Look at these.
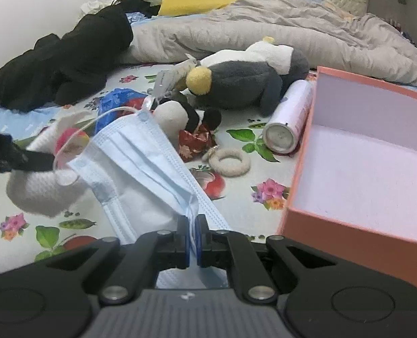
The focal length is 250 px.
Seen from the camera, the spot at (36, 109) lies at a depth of 23.4 inches.
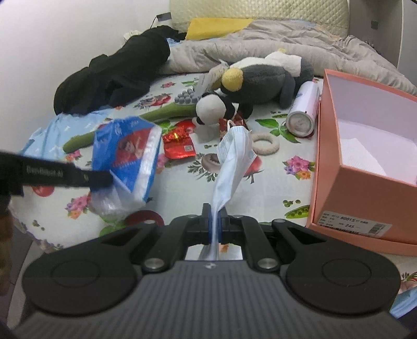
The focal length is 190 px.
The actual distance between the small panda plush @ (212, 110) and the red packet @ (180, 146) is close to 3.7 inches.
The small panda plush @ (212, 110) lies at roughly 14.1 inches from the camera.
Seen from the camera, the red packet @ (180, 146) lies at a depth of 14.2 inches.
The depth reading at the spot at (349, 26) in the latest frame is 47.8 inches.
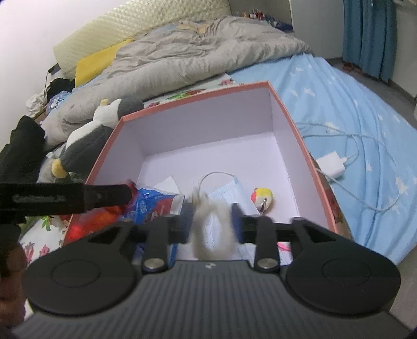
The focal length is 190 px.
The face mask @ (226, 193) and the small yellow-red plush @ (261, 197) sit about 2.4 inches from each other.
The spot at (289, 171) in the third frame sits 11.7 inches from the camera.
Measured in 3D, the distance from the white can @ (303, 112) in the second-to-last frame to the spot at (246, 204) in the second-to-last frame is 8.3 inches.
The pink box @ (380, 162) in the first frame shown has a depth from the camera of 14.4 inches.
